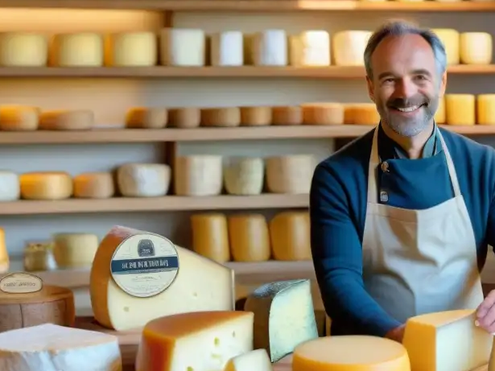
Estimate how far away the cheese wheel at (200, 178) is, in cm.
445.7
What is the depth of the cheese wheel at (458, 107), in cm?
460.9
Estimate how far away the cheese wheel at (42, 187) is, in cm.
433.2
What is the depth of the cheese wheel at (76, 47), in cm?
435.5
